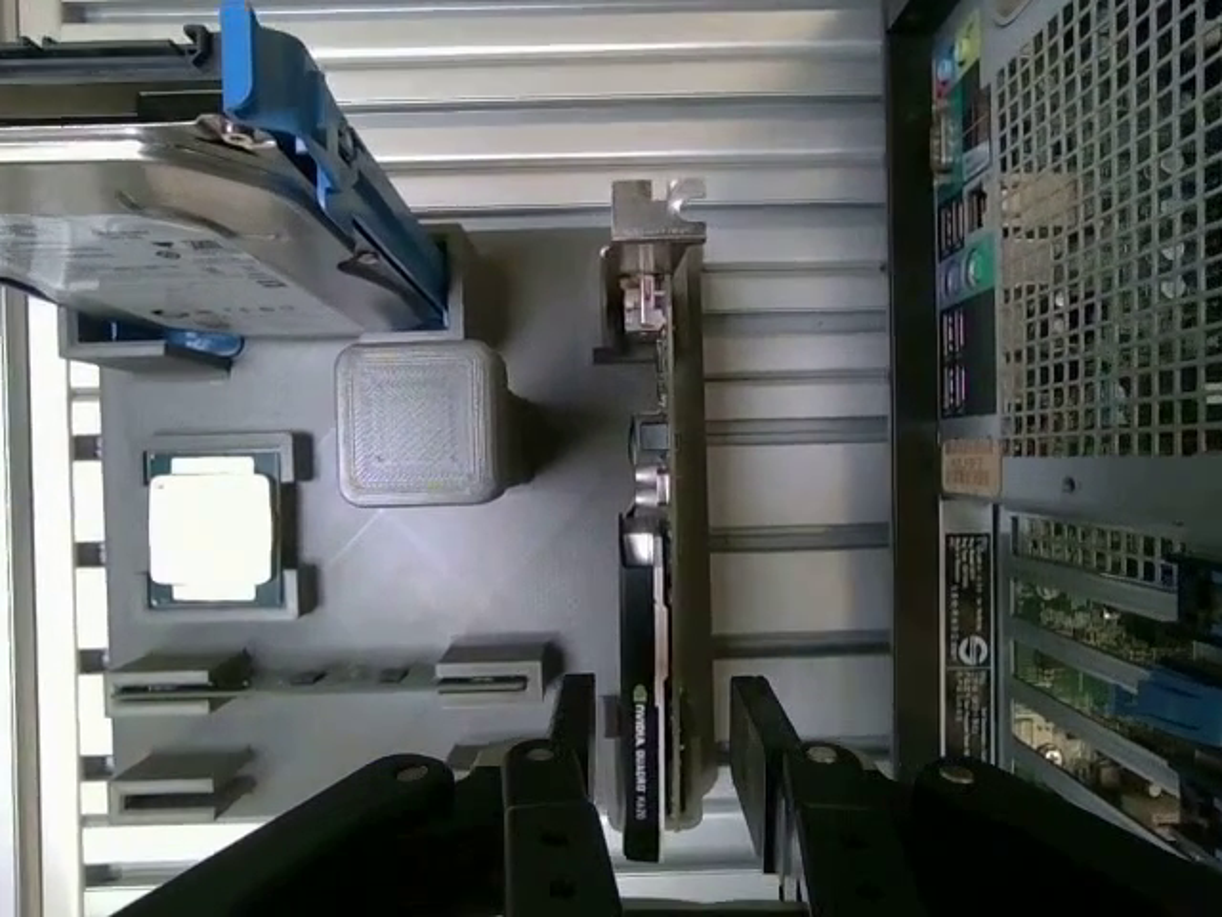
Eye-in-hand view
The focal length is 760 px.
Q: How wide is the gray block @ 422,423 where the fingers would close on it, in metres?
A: 0.029
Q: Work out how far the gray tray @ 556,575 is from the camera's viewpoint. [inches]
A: 10.6
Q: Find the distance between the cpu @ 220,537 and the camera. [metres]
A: 0.254
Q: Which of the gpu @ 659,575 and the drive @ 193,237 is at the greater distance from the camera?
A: gpu
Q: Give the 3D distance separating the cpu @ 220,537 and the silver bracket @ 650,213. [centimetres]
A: 19.0
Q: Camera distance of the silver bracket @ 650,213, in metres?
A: 0.150
